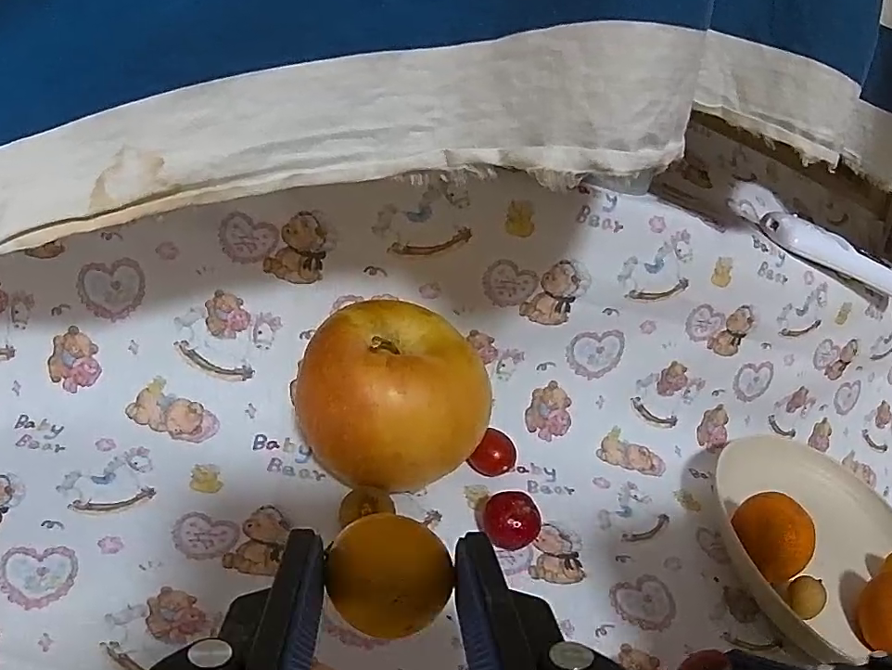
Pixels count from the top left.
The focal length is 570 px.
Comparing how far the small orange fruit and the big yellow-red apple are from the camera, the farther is the big yellow-red apple.
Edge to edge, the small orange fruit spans 2.8 cm.
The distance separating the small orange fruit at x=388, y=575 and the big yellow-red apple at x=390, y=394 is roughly 11.1 cm.
